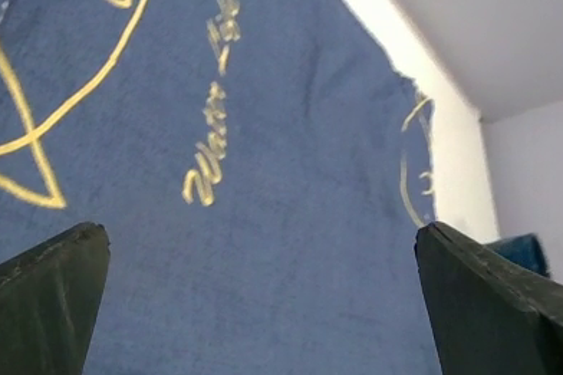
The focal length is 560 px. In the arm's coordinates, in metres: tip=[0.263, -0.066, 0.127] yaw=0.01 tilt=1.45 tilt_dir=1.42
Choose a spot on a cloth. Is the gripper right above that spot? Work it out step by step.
Cloth: pixel (223, 288)
Going straight down, the gripper lands at: (13, 298)
Gap right in the image ~ 0.119 m
Gap up in the image ~ 0.031 m
Image right, in the arm's axes = (cos(yaw), sin(yaw)) = (cos(0.01), sin(0.01)) = (1.000, 0.010)
Image up, in the arm's axes = (-sin(yaw), cos(yaw)) = (-0.010, 1.000)
Move = gap right * image right + gap up * image up = 0.119 * (1.000, 0.010) + 0.031 * (-0.010, 1.000) = (0.119, 0.032) m
New position = tip + move = (0.263, -0.066) + (0.119, 0.032) = (0.382, -0.034) m
Length of the move = sqrt(0.119**2 + 0.032**2) = 0.123 m
Lined up (within 0.02 m)? 0.123 >= 0.02, so no
